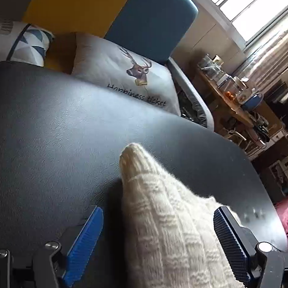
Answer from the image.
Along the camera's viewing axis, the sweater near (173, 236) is 5.7 in out.
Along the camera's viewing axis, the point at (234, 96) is 51.1 in out.
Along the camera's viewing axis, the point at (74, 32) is 25.9 in out.
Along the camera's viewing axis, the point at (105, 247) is 6.8 in out.
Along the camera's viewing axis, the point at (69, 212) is 6.9 in out.
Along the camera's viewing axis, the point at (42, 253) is 2.6 in out.
